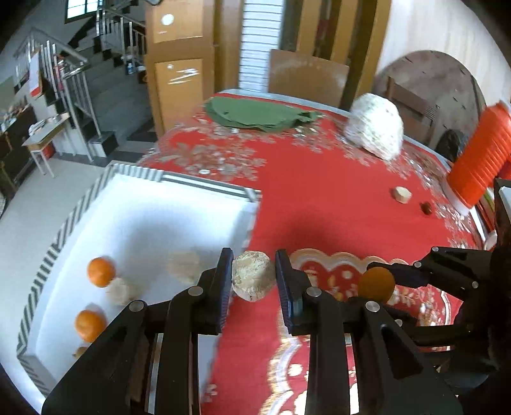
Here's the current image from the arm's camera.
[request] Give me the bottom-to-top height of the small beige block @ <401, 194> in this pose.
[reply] 18mm
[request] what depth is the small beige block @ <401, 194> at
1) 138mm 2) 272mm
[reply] 2) 272mm
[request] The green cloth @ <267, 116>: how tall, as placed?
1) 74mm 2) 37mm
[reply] 2) 37mm
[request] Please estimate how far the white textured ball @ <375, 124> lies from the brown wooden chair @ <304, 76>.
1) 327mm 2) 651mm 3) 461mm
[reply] 2) 651mm
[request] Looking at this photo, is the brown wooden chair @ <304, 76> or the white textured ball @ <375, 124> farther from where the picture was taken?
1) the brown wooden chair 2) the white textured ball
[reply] 1) the brown wooden chair
